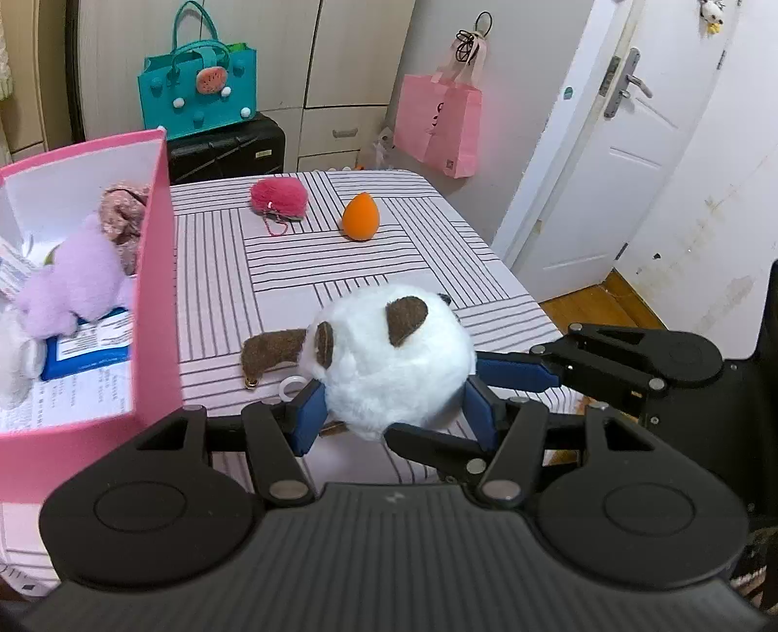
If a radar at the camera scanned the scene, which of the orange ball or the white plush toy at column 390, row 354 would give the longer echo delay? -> the orange ball
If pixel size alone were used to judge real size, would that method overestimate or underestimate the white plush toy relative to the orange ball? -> overestimate
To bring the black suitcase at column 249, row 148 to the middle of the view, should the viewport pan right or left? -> left
